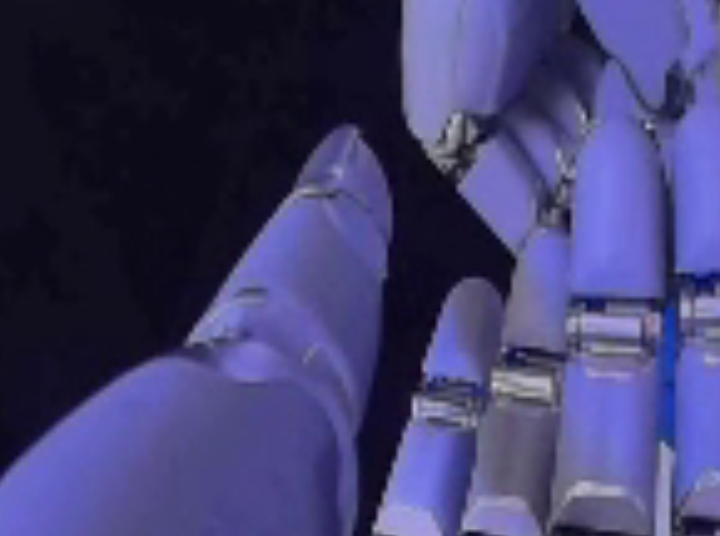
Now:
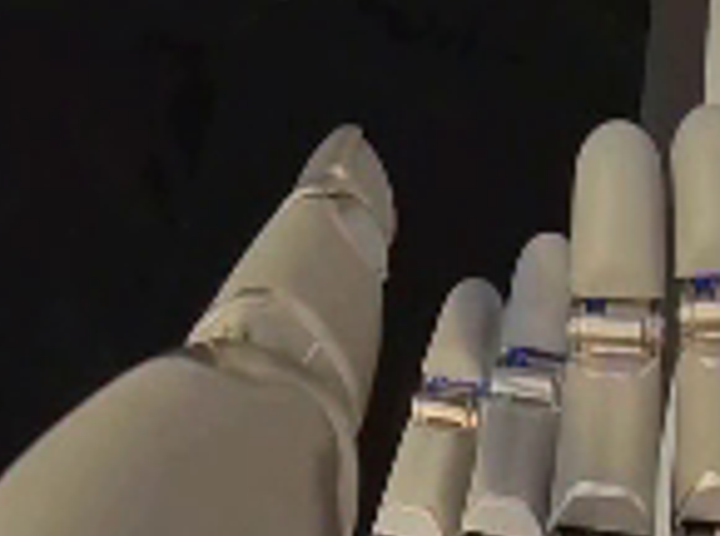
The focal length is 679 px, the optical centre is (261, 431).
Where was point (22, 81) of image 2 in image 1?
[19, 151]
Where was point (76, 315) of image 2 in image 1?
[56, 397]
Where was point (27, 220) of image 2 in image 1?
[14, 294]
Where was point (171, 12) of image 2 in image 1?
[172, 102]
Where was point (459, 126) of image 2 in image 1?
[447, 254]
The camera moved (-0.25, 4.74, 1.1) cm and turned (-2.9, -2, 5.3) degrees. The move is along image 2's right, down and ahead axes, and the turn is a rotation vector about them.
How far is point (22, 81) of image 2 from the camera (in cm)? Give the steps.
Same point in image 1: (19, 151)
Lens distortion: too large to triangulate
Depth by eye ≈ 63.6 cm
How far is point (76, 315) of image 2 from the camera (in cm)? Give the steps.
Same point in image 1: (56, 397)
Lens distortion: too large to triangulate
Depth by eye ≈ 62.1 cm
